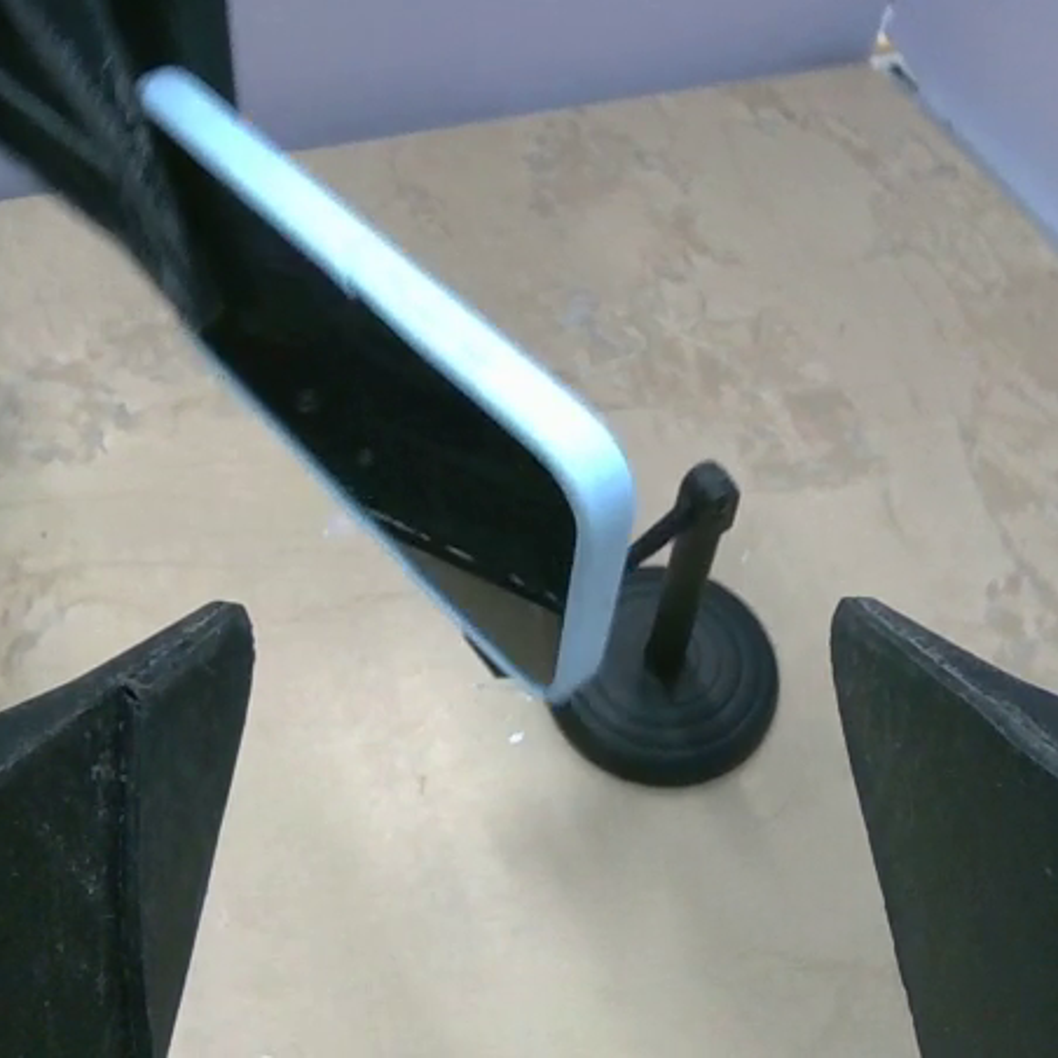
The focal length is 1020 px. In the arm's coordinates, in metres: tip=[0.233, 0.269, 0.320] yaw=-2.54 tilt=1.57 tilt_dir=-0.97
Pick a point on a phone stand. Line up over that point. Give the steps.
Phone stand: at (668, 719)
Where the gripper would land: (522, 1053)
Error right in the image ~ 0.064 m
Error up in the image ~ 0.133 m
Image right, in the arm's axes = (cos(yaw), sin(yaw)) = (cos(-2.54), sin(-2.54)) = (-0.824, -0.566)
Image up, in the arm's axes = (-sin(yaw), cos(yaw)) = (0.566, -0.824)
Move = error right * image right + error up * image up = 0.064 * (-0.824, -0.566) + 0.133 * (0.566, -0.824) = (0.023, -0.146) m
Target = tip + move = (0.233, 0.269) + (0.023, -0.146) = (0.256, 0.123) m
Length of the move = sqrt(0.023**2 + (-0.146)**2) = 0.148 m
Already lined up (within 0.02 m)? 0.148 >= 0.02, so no
